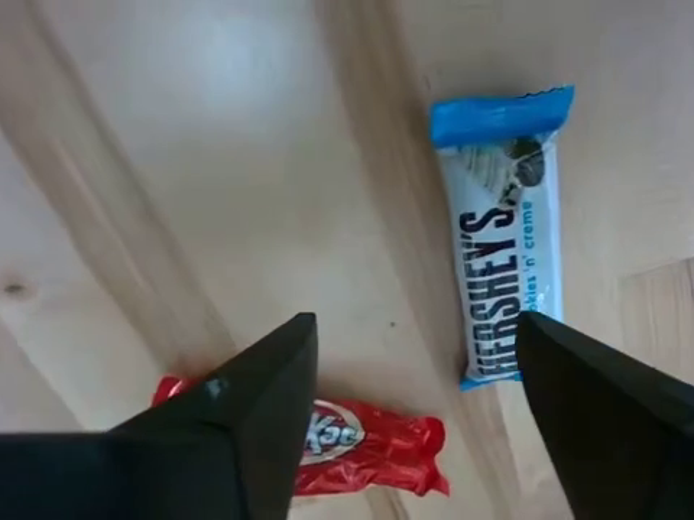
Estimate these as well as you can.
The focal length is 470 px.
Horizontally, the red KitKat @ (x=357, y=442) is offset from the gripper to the left.
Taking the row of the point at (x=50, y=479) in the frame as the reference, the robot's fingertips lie above it.
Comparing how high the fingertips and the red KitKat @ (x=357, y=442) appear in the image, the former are higher.
